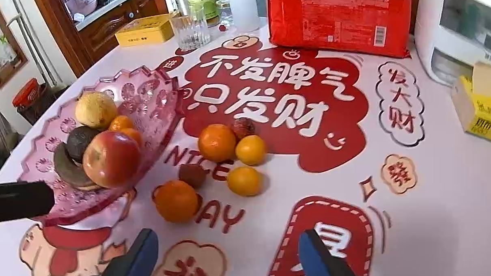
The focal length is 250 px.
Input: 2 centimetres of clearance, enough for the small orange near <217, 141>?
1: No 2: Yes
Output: 1
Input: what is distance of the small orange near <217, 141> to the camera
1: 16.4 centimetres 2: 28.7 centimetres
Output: 2
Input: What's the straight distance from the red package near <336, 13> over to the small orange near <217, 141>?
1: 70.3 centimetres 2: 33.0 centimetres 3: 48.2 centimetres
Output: 2
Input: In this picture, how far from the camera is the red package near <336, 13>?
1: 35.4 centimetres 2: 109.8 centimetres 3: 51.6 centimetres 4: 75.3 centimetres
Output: 1
